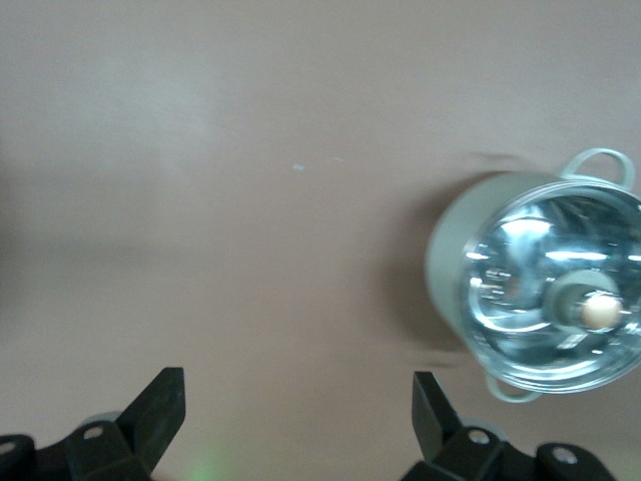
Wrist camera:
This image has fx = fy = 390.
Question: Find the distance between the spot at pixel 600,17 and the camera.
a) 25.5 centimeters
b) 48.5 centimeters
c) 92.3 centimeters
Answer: b)

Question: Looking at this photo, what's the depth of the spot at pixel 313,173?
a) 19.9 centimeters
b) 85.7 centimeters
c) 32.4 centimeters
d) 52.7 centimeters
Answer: d)

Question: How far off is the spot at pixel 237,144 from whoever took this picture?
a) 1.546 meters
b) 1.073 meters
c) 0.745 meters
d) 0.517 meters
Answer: d)

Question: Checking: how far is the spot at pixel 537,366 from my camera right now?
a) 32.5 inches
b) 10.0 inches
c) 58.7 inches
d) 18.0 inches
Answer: d)

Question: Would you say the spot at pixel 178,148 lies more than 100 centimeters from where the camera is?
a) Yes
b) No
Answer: b)

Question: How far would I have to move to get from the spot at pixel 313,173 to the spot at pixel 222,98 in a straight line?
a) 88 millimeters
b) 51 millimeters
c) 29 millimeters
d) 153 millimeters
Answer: d)

